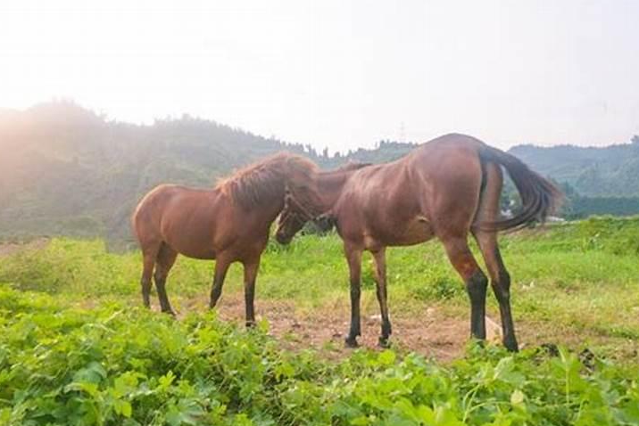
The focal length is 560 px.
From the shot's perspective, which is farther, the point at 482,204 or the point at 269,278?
the point at 269,278

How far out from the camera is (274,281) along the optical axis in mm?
9996

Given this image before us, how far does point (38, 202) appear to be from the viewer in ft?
96.0

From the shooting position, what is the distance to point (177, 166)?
30.5 m

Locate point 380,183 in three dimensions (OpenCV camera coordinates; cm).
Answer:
(60, -29, 551)

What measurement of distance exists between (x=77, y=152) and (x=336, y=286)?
31.7 meters

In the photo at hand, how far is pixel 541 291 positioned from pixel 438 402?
7557mm

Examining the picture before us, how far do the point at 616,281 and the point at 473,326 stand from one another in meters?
6.52

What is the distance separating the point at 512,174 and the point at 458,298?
333 cm

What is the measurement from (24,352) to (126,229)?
79.3ft

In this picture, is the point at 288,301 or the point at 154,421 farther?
the point at 288,301

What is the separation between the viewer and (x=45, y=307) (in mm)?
4250

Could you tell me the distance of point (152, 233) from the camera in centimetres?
730

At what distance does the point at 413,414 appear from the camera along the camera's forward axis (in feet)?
4.82

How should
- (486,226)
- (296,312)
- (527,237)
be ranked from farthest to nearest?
(527,237)
(296,312)
(486,226)

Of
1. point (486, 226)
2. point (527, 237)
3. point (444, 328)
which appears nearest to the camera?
point (486, 226)

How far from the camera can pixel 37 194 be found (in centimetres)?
3018

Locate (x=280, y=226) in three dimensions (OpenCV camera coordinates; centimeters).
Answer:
(-47, 17, 682)

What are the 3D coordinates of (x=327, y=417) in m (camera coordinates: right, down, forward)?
(0.03, 0.78, 2.14)

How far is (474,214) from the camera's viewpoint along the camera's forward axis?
4643 millimetres

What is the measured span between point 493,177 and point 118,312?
10.4 feet

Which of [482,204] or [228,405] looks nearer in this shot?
[228,405]

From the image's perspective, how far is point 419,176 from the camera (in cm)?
490
